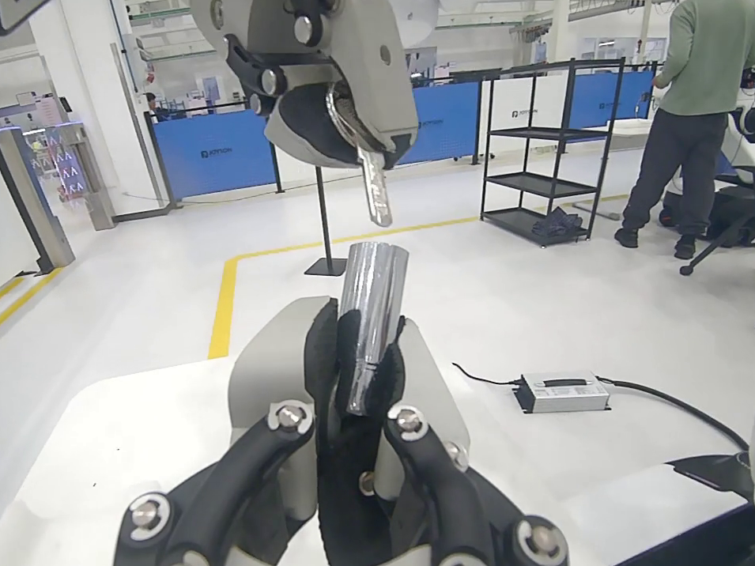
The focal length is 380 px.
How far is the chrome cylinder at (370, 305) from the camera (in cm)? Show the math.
Physical span ~ 5.0 cm
Edge pixels: (357, 415), (378, 242)
Span in pixels = sqrt((378 - 357)**2 + (415 - 242)**2) = 174 px
Distance from the camera = focal length * physical span / span in pixels = 380 * 5.0 / 174 = 10.9 cm
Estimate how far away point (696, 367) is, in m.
1.376
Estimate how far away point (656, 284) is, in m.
1.923
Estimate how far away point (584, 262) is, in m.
2.256
